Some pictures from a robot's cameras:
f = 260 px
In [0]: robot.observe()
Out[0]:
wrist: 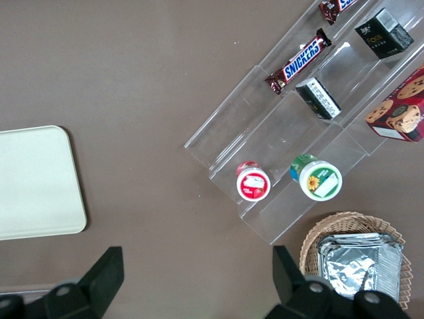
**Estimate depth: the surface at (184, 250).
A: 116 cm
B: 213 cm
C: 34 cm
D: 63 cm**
D

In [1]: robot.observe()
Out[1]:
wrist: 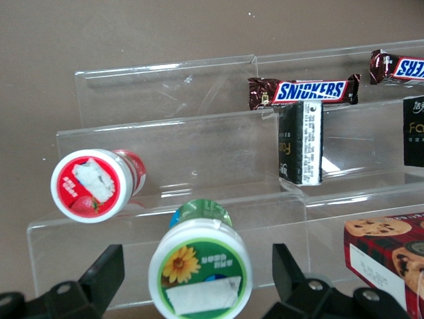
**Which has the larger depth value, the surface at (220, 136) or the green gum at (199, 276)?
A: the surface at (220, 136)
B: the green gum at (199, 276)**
A

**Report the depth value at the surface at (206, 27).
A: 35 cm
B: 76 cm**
A

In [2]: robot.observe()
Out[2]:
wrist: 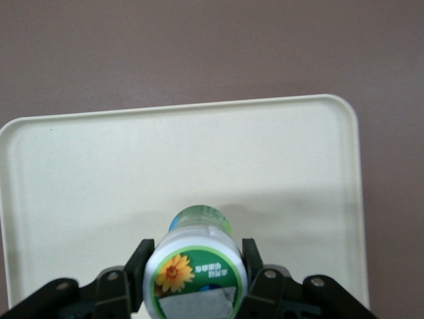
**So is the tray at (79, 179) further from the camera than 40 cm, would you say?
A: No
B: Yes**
A

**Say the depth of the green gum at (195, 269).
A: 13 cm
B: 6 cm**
A

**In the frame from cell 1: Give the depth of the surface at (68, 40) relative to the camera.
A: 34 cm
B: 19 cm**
A

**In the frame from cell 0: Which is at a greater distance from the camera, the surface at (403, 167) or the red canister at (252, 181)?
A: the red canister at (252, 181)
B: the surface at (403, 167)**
B

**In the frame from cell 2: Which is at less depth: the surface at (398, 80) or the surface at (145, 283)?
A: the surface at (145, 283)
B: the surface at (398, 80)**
A

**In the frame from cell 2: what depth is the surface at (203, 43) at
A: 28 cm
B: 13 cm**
A

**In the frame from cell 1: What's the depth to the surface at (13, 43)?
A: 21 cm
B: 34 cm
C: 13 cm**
B

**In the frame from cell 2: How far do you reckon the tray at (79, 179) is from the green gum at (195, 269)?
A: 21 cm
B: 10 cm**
A

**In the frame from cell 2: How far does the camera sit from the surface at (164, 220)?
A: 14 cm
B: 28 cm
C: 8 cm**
B

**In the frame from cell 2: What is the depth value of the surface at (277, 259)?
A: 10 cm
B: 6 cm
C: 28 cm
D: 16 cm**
C

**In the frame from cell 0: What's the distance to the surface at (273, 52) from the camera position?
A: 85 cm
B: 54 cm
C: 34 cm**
B

